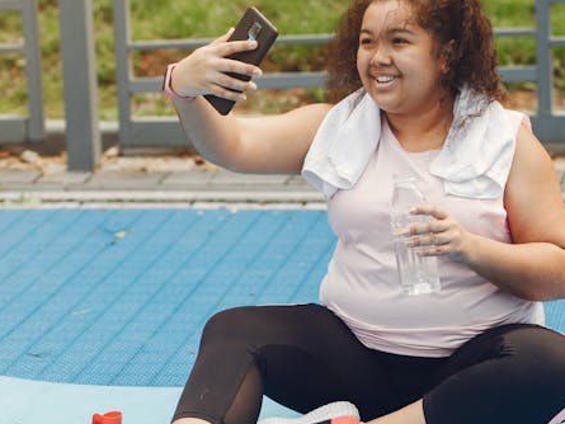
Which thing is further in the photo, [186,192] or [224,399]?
[186,192]

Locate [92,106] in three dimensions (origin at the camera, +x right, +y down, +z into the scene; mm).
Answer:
(-967, -538, 15407)

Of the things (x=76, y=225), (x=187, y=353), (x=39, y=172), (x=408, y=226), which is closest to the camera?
(x=408, y=226)

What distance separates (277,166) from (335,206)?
0.97ft

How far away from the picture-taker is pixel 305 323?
788cm

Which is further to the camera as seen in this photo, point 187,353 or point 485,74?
point 187,353

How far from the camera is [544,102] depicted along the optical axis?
15.1m

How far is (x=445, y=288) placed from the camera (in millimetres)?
7602

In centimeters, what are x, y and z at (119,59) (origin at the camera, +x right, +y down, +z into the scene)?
(-84, -79, 1574)

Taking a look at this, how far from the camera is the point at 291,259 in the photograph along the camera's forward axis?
12.0 m

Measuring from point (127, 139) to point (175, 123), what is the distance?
448mm

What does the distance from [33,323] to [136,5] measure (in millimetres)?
9617

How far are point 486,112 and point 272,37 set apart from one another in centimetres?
70

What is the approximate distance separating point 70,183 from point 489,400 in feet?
26.2

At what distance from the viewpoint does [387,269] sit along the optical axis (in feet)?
25.1

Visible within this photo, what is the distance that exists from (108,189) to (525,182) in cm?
727

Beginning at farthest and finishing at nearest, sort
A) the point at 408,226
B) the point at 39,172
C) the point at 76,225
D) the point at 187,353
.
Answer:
the point at 39,172
the point at 76,225
the point at 187,353
the point at 408,226

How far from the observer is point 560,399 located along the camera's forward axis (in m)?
7.34

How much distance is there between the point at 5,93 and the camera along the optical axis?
19212 millimetres

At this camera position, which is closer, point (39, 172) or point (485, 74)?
point (485, 74)

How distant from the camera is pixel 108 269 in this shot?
39.1 ft

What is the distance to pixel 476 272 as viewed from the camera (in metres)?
7.28

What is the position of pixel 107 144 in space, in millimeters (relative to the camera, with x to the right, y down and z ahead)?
(-947, -367, 16398)
